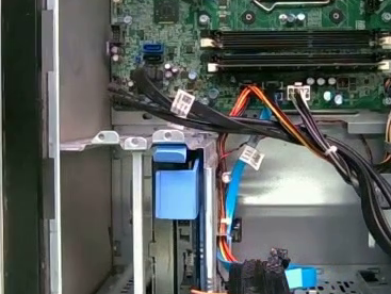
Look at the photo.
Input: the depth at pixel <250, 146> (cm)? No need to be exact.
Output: 32 centimetres.
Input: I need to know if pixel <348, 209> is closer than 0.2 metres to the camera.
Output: No.
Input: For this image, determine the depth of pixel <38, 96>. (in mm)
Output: 217 millimetres.
